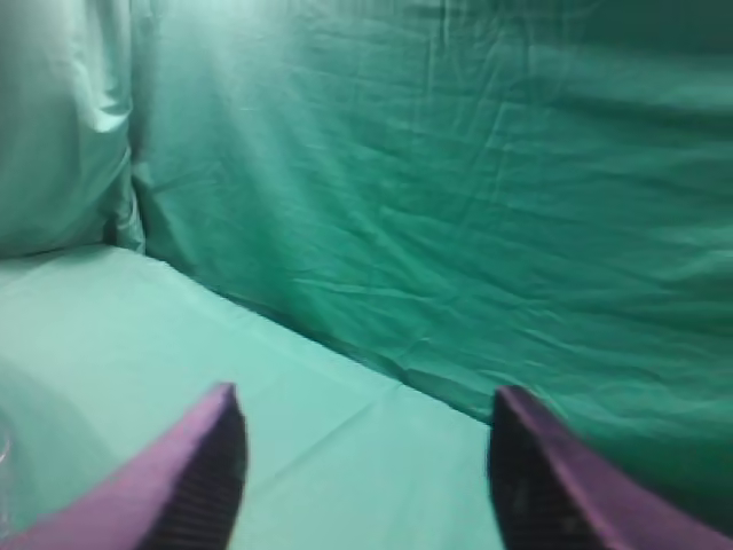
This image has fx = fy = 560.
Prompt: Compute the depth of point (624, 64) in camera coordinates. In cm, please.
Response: 42.3cm

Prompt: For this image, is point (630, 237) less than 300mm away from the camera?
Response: no

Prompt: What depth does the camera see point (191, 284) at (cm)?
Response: 79.2cm

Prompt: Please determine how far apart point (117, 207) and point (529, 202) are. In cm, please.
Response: 63.2cm

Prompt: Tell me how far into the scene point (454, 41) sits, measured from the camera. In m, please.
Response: 0.502m

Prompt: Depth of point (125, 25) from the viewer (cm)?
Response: 74.4cm

